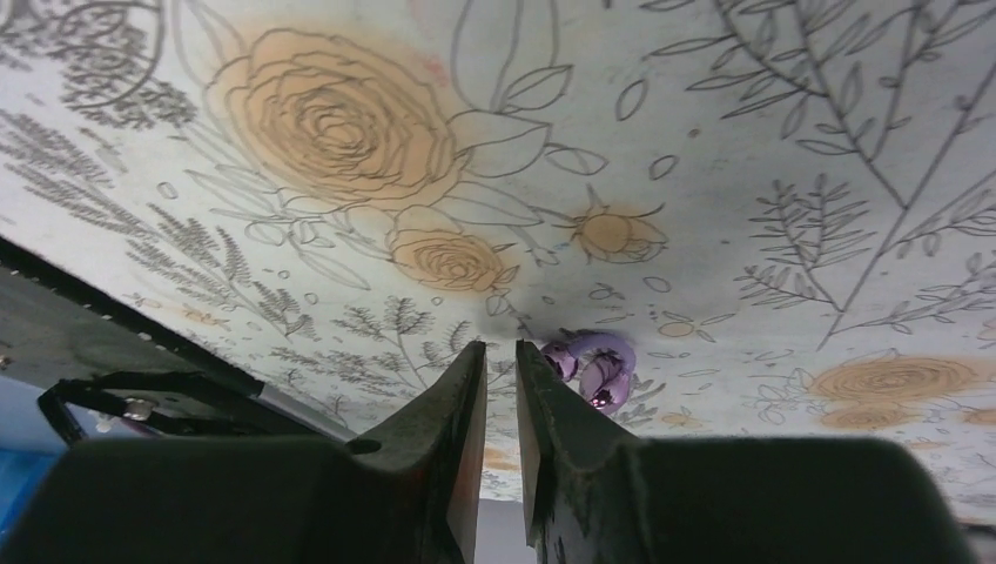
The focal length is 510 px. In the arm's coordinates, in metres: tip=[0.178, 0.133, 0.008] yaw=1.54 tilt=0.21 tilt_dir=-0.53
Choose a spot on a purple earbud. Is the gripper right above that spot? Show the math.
Purple earbud: at (606, 373)
Going straight down, the gripper lands at: (501, 333)
Offset right in the picture ≈ 0.032 m
Offset up in the picture ≈ -0.006 m
Picture right, in the arm's axes = (cos(yaw), sin(yaw)) = (cos(1.54), sin(1.54)) = (0.031, 1.000)
Picture up, in the arm's axes = (-sin(yaw), cos(yaw)) = (-1.000, 0.031)
Move = offset right · picture right + offset up · picture up = 0.032 · (0.031, 1.000) + (-0.006) · (-1.000, 0.031) = (0.007, 0.032) m
Goal = tip + move = (0.178, 0.133) + (0.007, 0.032) = (0.185, 0.165) m
Distance to move = √(0.007² + 0.032²) = 0.033 m
Lined up (within 0.02 m)? 0.033 ≥ 0.02, so no
